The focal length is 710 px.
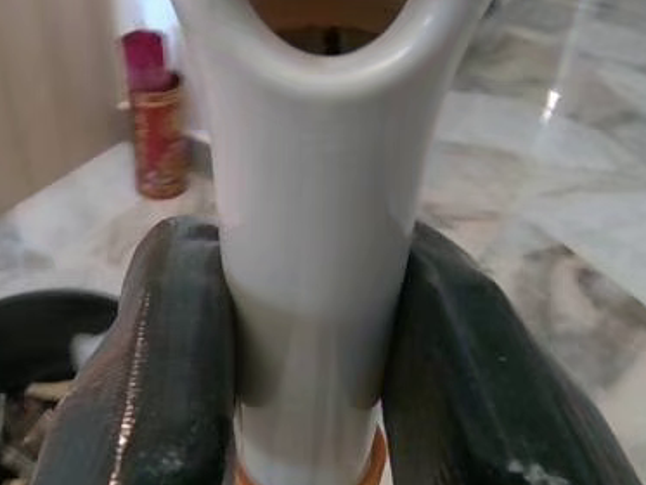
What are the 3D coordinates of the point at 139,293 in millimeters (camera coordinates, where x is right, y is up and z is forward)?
(-20, -5, 75)

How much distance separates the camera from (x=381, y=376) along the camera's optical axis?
0.091 metres

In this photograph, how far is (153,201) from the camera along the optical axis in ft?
4.224

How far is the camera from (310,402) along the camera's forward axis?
0.087 meters

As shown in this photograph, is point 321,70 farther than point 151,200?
No

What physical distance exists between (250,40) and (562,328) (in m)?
1.147

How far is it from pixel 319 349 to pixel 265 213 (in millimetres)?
19

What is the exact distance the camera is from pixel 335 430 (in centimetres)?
9.4

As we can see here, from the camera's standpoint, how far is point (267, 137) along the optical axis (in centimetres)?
6.3

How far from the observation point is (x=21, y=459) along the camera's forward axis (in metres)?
0.713

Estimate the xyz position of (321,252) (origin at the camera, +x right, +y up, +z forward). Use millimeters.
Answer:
(0, -1, 70)

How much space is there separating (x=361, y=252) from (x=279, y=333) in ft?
0.048

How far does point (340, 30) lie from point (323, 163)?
1.4 cm

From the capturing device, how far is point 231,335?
7.4 centimetres

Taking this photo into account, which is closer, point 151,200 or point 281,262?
point 281,262

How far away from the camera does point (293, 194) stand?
66 millimetres

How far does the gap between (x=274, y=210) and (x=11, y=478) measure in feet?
2.618

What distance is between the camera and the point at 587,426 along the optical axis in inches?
2.58

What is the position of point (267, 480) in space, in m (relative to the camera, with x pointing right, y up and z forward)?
(-0.008, -0.034, 0.101)

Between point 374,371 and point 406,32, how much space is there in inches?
1.73
